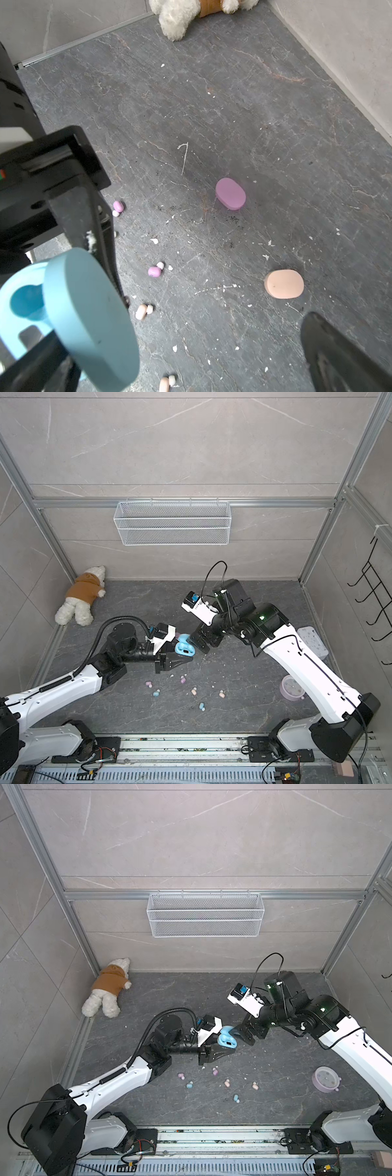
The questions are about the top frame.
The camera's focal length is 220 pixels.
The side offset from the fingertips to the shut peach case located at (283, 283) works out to 13.2 centimeters to the right.
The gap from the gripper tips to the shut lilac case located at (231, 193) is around 30.8 centimeters.
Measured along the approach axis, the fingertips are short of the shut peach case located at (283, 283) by 19.4 centimeters.
